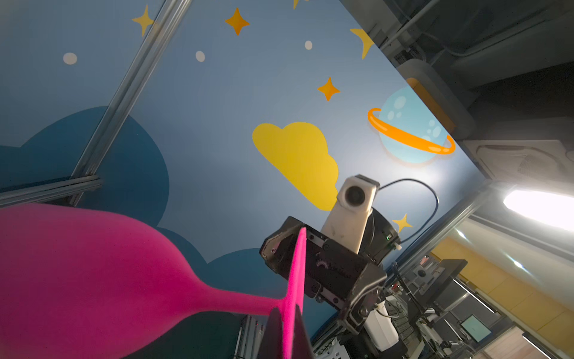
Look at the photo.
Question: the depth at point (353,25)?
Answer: I'd say 55.2 cm.

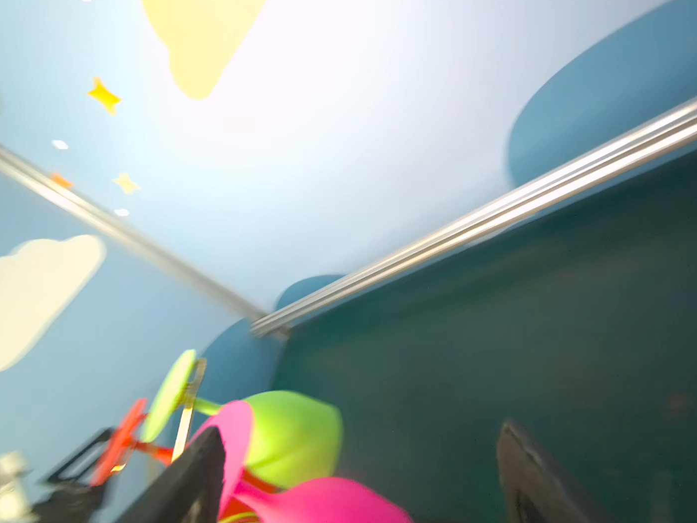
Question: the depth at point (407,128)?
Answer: I'd say 48.9 cm.

